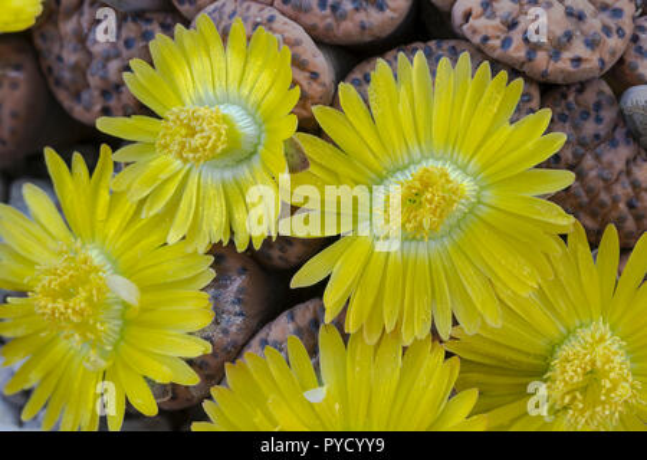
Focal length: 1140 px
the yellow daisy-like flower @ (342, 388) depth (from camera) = 0.135 m
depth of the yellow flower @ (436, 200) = 0.133 m
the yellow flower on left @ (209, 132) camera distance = 0.137 m
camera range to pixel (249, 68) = 0.138 m
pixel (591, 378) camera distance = 0.134 m
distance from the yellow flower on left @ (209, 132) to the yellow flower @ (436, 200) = 0.028 m
